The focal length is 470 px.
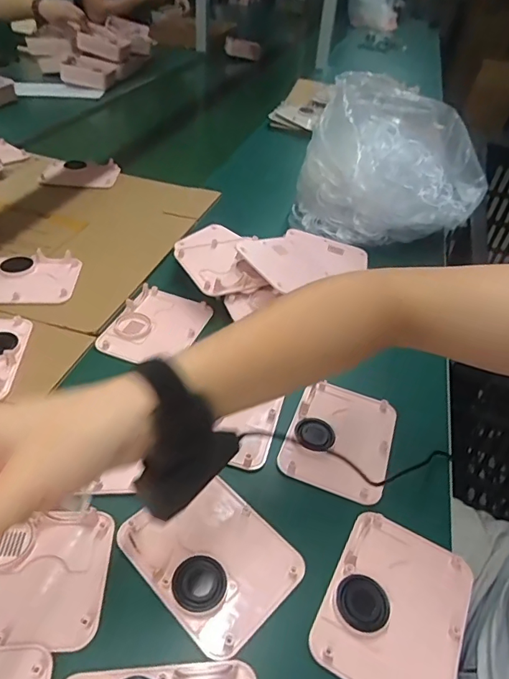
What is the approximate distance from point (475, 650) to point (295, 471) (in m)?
0.227

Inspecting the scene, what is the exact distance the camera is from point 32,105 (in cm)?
113.4

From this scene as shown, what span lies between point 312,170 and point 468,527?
1.798 ft

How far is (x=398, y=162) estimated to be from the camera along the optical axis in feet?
2.277

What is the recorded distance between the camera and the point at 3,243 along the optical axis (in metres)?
0.655

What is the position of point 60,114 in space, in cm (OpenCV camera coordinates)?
(-48.5, -56.3, 118.3)

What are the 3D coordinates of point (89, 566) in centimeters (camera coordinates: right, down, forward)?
(-12.2, 16.8, 34.3)

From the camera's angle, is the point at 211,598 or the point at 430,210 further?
the point at 430,210

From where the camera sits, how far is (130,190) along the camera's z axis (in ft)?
2.574

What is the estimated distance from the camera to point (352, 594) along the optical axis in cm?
34.1

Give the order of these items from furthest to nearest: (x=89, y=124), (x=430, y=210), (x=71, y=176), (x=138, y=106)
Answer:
(x=138, y=106) → (x=89, y=124) → (x=71, y=176) → (x=430, y=210)

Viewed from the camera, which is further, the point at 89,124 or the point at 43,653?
the point at 89,124

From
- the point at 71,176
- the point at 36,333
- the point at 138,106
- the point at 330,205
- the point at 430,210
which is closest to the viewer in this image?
the point at 36,333

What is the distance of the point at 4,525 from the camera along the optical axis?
217 millimetres

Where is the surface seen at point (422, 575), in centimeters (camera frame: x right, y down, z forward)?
(13.2, 18.4, 36.2)

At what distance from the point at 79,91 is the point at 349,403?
1207 mm

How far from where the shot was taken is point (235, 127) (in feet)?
5.640

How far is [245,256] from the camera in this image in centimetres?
57.2

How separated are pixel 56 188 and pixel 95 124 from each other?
0.555 m

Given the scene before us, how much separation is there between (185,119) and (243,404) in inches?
61.78

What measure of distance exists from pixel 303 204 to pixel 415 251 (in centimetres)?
26.5

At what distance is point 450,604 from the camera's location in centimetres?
34.6

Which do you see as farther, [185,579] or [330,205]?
[330,205]
